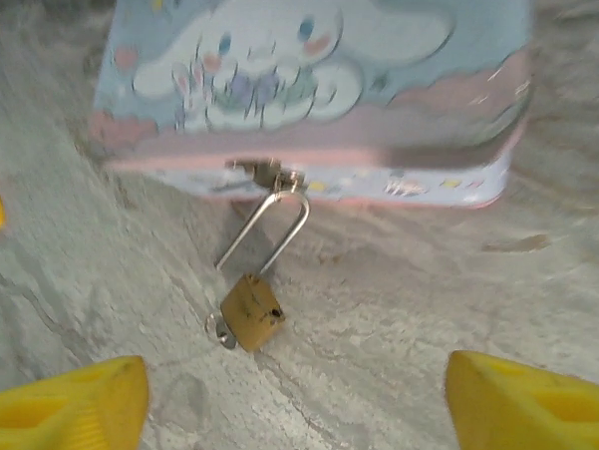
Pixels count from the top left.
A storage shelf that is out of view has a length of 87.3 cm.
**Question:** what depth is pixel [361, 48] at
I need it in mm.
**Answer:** 120mm.

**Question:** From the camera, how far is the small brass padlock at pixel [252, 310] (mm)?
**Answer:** 188mm.

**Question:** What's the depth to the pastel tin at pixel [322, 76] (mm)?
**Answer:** 125mm.

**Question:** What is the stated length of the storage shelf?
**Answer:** 87.3 cm

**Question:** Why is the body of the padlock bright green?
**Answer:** The body of the padlock is not green; it is a brassy gold colour.

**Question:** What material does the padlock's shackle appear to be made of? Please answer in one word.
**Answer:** Metal

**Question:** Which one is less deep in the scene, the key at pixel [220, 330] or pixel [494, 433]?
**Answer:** Pixel [494, 433].

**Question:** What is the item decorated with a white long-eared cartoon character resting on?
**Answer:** It is resting on a grey, marble-patterned surface.

